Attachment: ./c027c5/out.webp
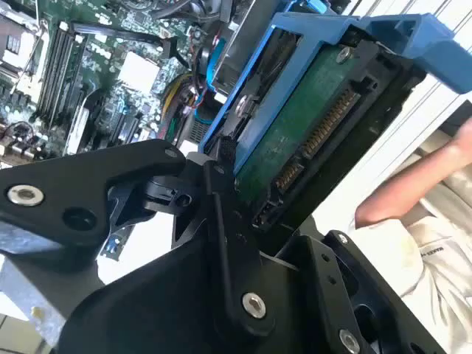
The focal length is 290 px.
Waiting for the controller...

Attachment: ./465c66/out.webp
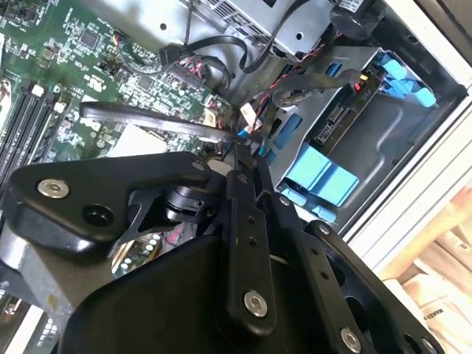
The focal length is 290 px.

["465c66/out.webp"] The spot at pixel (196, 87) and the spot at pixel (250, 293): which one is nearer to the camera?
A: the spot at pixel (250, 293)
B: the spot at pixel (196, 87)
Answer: A: the spot at pixel (250, 293)
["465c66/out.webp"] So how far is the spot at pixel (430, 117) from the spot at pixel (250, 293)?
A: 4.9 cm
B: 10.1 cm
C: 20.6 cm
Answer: C: 20.6 cm
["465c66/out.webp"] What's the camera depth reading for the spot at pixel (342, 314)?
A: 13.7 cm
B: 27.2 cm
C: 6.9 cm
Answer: C: 6.9 cm
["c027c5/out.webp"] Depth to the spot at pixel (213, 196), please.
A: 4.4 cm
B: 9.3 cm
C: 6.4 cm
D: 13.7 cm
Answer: B: 9.3 cm
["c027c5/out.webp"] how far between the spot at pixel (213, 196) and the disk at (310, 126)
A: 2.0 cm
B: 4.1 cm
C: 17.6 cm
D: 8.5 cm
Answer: B: 4.1 cm
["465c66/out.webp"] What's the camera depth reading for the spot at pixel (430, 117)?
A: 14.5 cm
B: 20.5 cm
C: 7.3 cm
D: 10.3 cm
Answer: B: 20.5 cm
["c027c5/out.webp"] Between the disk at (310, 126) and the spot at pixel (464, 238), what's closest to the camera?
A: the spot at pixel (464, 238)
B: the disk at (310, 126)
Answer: B: the disk at (310, 126)
